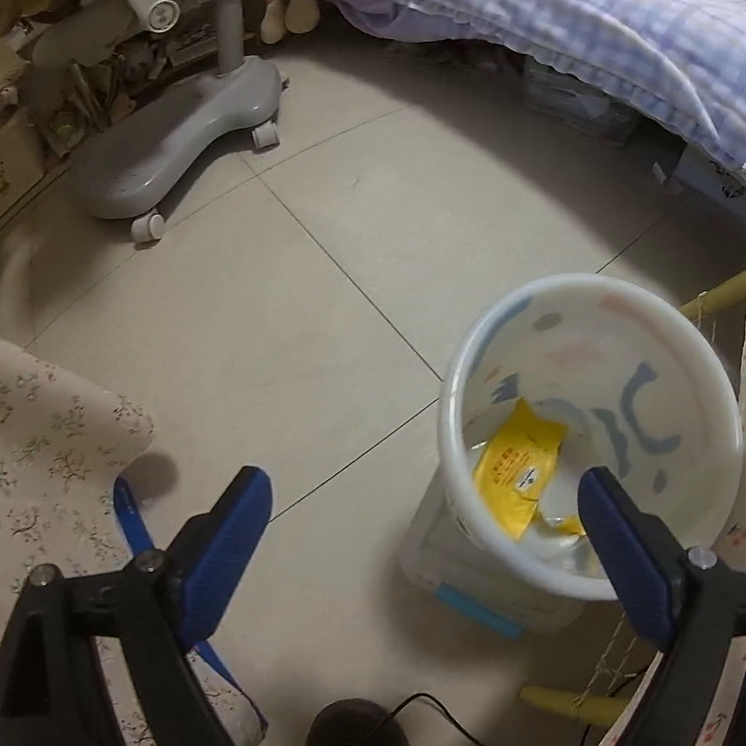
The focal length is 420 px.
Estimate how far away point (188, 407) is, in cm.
52.8
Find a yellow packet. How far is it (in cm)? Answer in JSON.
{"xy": [519, 472], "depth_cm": 35.5}
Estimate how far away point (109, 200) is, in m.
0.602
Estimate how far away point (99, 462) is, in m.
0.354
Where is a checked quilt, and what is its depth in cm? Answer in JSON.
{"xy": [678, 48], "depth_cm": 37.5}
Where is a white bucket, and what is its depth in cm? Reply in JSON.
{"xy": [699, 368], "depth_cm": 22.8}
